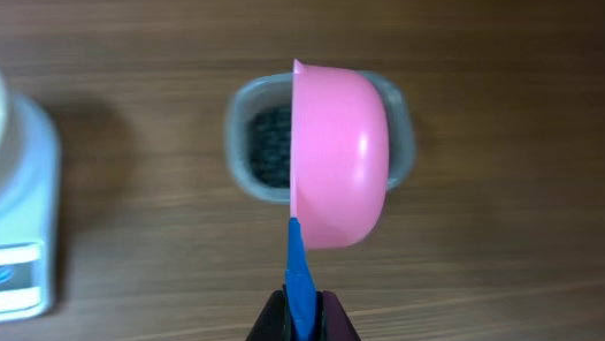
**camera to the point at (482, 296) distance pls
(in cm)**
37.3 cm

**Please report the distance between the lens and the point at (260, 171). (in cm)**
33.4 cm

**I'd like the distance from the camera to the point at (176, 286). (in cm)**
34.8 cm

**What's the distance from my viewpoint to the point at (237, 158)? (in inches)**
12.4 in

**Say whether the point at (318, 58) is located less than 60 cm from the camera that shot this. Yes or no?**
Yes

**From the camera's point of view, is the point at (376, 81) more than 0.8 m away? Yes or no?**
No

